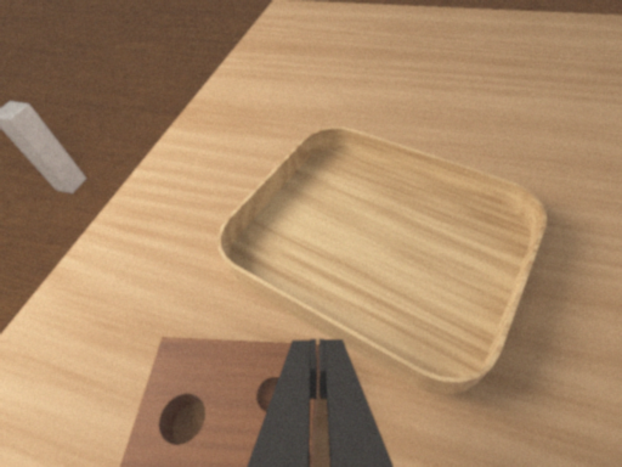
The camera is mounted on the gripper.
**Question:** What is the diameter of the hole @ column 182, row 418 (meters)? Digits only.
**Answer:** 0.022

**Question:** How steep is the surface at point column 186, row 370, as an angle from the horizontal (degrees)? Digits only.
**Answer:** 0

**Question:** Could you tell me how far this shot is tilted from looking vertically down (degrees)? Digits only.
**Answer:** 37

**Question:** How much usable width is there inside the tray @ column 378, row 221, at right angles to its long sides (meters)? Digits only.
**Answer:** 0.142

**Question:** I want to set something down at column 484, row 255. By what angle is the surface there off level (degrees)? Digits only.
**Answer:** 0

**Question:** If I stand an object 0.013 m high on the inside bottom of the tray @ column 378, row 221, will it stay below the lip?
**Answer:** Yes.

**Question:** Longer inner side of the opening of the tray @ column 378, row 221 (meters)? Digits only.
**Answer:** 0.171

